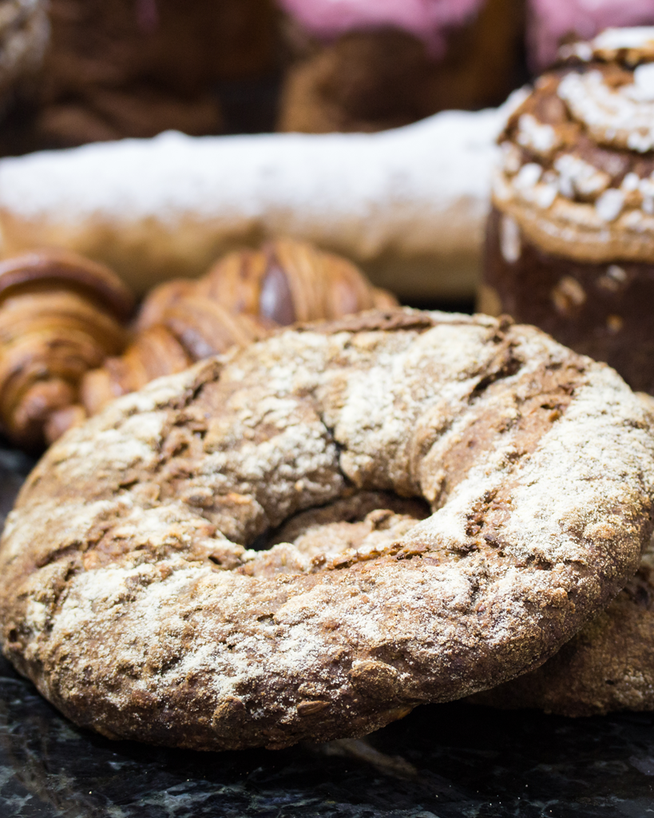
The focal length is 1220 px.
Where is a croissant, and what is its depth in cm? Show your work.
Position in the image: (232, 312)
Edge pixels: (82, 381), (350, 264)
Apparent span = √((350 - 82)² + (381 - 264)²) = 292 px
Real span ≈ 13.0 cm
Distance = focal length × real span / apparent span = 1220 × 13.0 / 292 = 54.3 cm
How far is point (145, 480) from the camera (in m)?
0.387
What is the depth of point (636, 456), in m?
0.359
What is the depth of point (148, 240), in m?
0.620
